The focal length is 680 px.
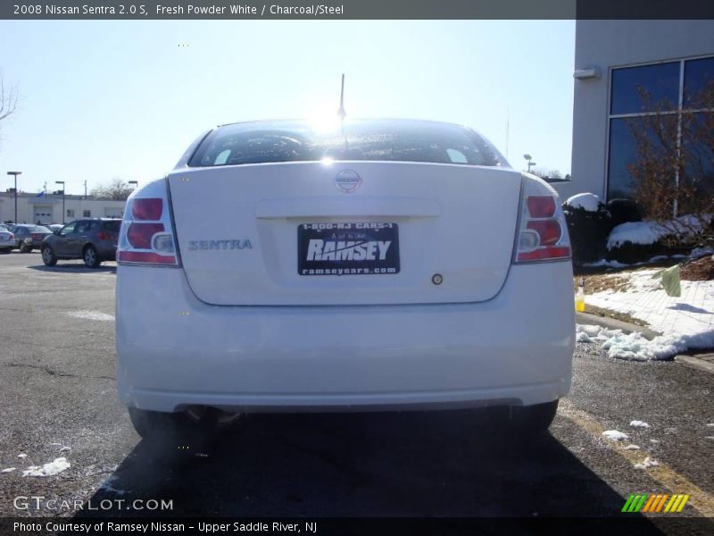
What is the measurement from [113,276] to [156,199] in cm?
1421

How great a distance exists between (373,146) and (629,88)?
11873 mm

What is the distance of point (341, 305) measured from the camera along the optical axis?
2631 millimetres

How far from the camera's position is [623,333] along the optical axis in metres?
6.52

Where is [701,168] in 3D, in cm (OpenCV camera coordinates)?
(422, -122, 838)

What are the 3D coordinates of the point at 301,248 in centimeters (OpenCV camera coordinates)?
(-22, -8, 268)

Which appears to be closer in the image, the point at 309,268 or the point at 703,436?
the point at 309,268

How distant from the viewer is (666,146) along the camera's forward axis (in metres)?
8.38

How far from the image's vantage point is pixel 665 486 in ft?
9.48

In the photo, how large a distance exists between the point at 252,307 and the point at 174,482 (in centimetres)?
90

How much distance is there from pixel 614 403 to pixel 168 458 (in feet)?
8.69

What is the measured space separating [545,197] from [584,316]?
5.03 metres

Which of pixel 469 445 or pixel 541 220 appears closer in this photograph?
pixel 541 220

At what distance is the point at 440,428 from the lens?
12.2 ft

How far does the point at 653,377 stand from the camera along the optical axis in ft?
16.1

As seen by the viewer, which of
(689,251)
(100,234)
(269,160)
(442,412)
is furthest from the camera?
(100,234)

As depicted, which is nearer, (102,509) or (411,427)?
(102,509)

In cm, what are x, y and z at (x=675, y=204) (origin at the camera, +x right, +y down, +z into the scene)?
(397, -80, 855)

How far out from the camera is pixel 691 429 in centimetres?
368

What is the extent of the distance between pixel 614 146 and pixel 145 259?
12.9 meters

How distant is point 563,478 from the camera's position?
2.99 metres

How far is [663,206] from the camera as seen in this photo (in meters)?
8.40

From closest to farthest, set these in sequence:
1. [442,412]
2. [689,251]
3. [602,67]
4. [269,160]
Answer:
[269,160], [442,412], [689,251], [602,67]
